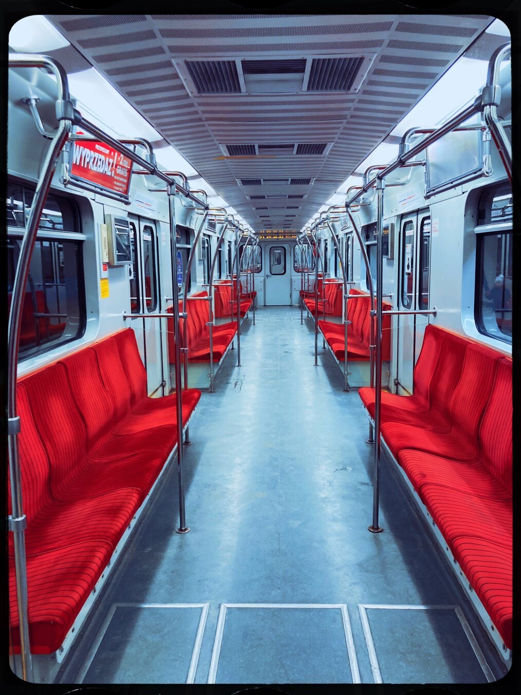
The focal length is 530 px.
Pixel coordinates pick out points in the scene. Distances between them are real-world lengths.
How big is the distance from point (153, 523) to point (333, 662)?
4.93 feet

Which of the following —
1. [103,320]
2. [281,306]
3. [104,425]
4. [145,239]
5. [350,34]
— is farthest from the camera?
[281,306]

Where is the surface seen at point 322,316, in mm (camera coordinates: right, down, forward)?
(1398, -693, 11992)

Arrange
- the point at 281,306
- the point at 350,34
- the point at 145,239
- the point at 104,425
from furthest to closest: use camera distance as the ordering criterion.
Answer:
the point at 281,306
the point at 145,239
the point at 104,425
the point at 350,34

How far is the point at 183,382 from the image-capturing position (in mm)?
6715

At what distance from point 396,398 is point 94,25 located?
3.46 meters

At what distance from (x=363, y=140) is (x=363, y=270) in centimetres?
611

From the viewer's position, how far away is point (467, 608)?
2.33 meters

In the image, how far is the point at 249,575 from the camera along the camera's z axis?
2627 millimetres

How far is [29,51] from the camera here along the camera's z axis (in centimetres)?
223

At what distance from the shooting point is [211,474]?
393cm

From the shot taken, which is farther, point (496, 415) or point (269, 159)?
point (269, 159)

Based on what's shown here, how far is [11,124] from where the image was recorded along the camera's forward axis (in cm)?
263

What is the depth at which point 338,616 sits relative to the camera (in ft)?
7.54

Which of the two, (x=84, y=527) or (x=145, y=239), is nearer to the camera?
(x=84, y=527)

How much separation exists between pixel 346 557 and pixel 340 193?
5875mm

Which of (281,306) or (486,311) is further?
(281,306)

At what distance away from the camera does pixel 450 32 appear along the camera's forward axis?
1987 mm

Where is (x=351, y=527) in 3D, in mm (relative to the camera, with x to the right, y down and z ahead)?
(532, 1059, 3109)

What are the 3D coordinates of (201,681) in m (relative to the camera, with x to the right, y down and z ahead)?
(-0.22, 1.22, 1.93)

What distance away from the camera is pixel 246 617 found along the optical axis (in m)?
2.30

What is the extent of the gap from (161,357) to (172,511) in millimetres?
3108

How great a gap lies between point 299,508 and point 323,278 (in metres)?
6.29
